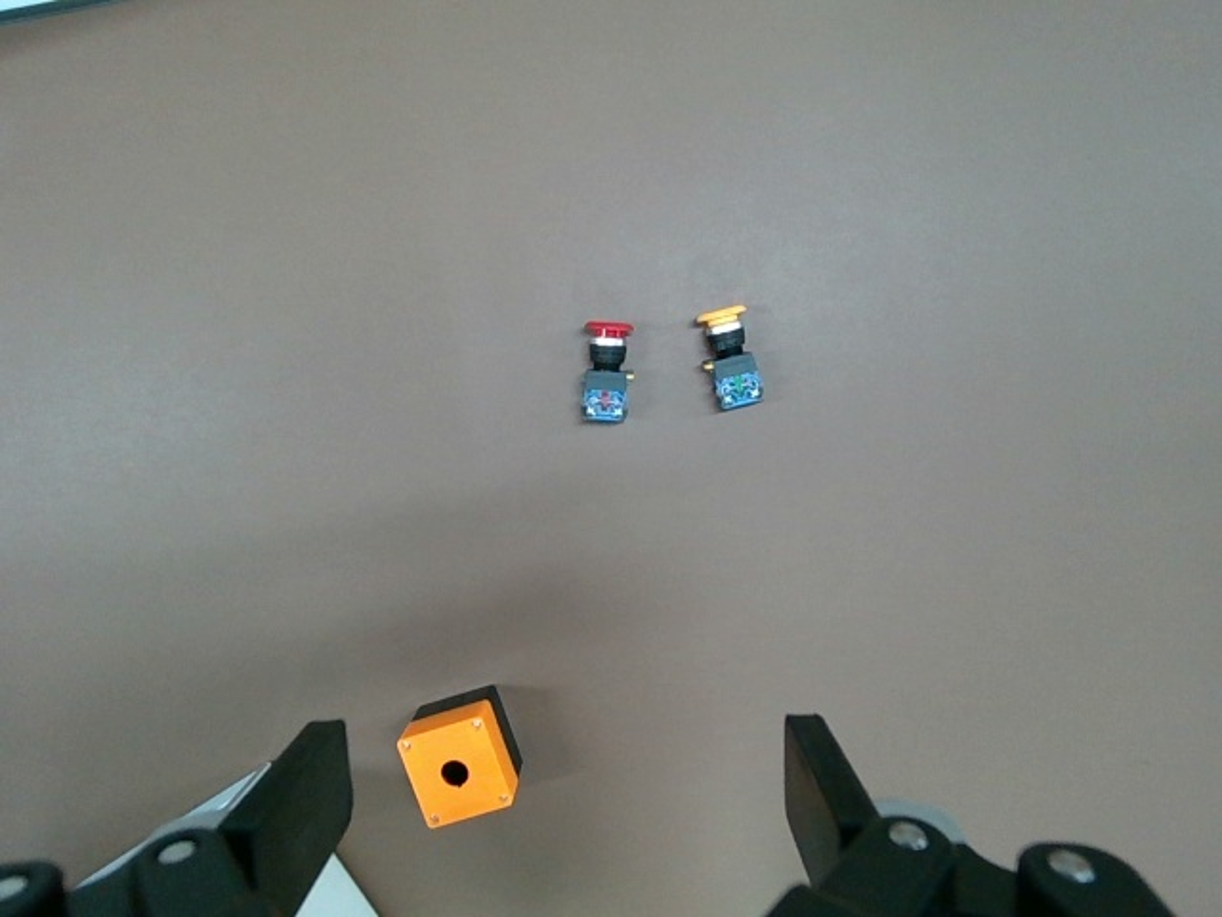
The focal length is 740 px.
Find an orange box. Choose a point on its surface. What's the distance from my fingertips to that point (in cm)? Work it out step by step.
Where the fingertips would meet: at (566, 730), depth ≈ 16.4 cm
Orange box: at (461, 753), depth ≈ 57.3 cm
Forward = object depth − fingertip depth = 57.3 − 16.4 = 40.9 cm
Right of the fingertips ≈ -10.9 cm
Down from the fingertips ≈ 16.7 cm
Total distance = √(forward² + right² + down²) = √(40.9² + (-10.9)² + 16.7²) = 45.5 cm
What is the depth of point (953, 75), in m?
0.568
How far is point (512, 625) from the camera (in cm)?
62.5
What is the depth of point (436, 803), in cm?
57.8
